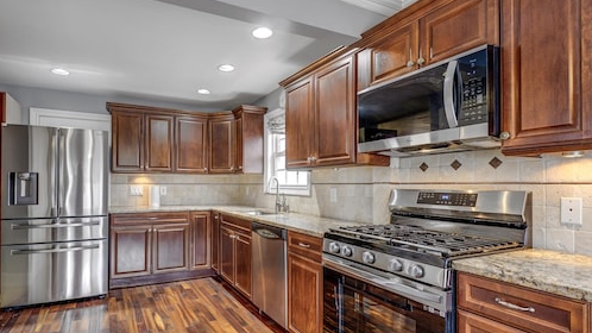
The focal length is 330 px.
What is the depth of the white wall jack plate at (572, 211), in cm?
154.5
